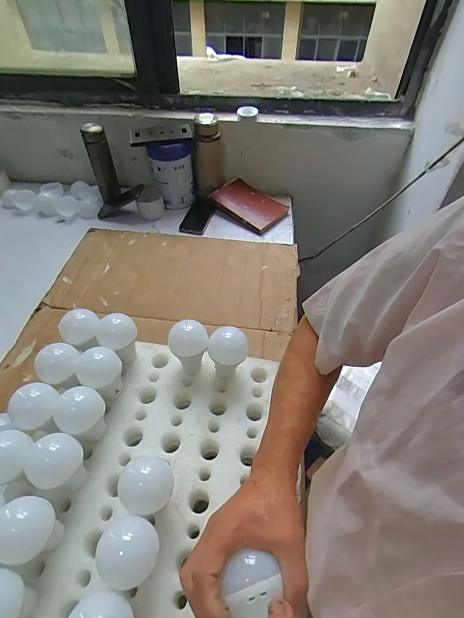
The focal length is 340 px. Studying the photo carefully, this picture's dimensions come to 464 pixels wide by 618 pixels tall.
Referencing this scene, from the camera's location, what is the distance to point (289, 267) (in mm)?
887

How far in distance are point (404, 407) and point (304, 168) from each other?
3.057 ft

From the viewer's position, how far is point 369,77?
123.5cm

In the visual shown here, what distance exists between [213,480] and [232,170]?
875 mm

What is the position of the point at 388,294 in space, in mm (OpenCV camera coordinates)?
(138, -13, 297)

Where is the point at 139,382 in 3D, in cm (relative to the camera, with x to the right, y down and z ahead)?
(-16.0, 12.7, 58.5)

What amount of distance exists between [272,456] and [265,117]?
92.7 centimetres

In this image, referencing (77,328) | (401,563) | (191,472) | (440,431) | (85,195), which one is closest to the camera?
(440,431)

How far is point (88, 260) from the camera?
912 millimetres

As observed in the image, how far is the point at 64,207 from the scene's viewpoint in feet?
3.389

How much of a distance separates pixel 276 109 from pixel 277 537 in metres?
1.028

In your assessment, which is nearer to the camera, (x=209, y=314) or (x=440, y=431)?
(x=440, y=431)

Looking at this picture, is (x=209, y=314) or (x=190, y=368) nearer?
(x=190, y=368)

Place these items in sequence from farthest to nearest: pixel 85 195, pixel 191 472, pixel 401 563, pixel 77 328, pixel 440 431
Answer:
pixel 85 195 > pixel 77 328 > pixel 191 472 > pixel 401 563 > pixel 440 431

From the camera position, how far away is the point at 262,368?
0.604 metres

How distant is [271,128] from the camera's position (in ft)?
3.158

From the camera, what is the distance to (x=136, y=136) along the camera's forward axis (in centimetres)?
91.9

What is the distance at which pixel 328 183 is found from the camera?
3.494ft

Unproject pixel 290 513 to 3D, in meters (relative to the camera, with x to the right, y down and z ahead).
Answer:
(0.052, 0.183, 0.302)

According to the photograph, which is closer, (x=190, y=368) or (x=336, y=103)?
(x=190, y=368)

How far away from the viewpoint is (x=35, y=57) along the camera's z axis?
58.28 inches

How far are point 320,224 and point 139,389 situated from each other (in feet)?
2.776

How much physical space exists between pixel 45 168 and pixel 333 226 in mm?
995
